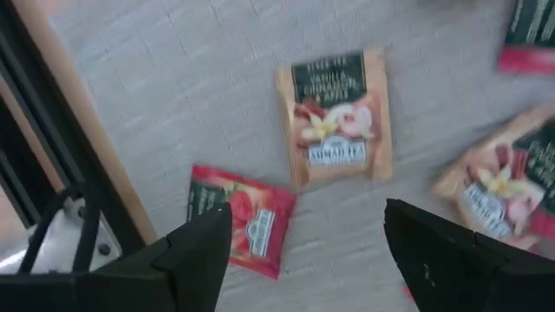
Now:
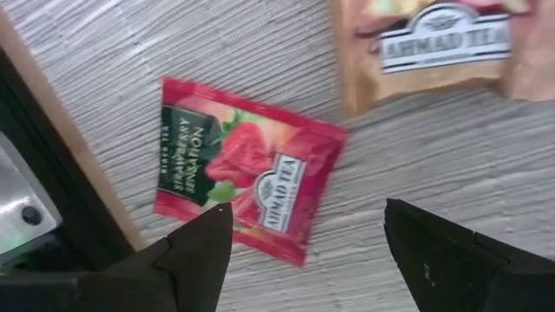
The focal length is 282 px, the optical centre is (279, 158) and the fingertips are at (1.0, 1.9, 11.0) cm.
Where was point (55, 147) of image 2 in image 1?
[119, 204]
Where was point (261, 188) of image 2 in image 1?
[250, 229]
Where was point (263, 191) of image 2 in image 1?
[251, 231]
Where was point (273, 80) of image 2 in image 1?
[255, 166]
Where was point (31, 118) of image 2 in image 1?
[108, 186]
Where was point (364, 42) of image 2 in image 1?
[301, 150]
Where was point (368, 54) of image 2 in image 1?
[303, 156]
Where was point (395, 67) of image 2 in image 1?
[316, 164]
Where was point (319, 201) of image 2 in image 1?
[284, 236]
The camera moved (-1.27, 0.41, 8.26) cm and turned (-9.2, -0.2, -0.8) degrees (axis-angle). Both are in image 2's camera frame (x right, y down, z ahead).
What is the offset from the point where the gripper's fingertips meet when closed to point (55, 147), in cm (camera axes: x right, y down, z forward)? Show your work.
In image 1: (119, 204)
Lens distortion: small
Without the rotation = (119, 204) rotated by (9.2, 0.2, 0.8) degrees = (122, 156)
Shift in x = 122 - 55 = 67 px
Pixels from centre = 122 - 279 = -157 px
Depth = (focal length * move right - pixels from centre * move ahead) / shift = (282 * (-1.27) - (-157) * 8.26) / 67 = (-358.14 - (-1296.82)) / 67 = 938.68 / 67 = 14.0 cm
Right of the camera ~ -11.3 cm
Down from the camera ~ -0.6 cm
From the fingertips = (right, down, depth) - fingertips = (-11.3, -0.6, 14.0) - (1.0, 1.9, 11.0) = (-12.3, -2.5, 3.0) cm
If I closed now, would that point be between the fingertips? no
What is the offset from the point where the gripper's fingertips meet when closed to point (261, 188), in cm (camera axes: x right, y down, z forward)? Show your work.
In image 1: (250, 229)
Lens distortion: small, but there's too little parallax to triangulate reliably
Estimated depth ~ 11.7 cm
Right of the camera = (x - centre x) * depth / focal length = (261 - 279) * 11.7 / 282 = -0.7 cm
Down from the camera = (y - centre y) * depth / focal length = (188 - 158) * 11.7 / 282 = 1.2 cm
From the fingertips = (right, down, depth) - fingertips = (-0.7, 1.2, 11.7) - (1.0, 1.9, 11.0) = (-1.7, -0.7, 0.7) cm
If I closed now, would that point be between the fingertips? maybe
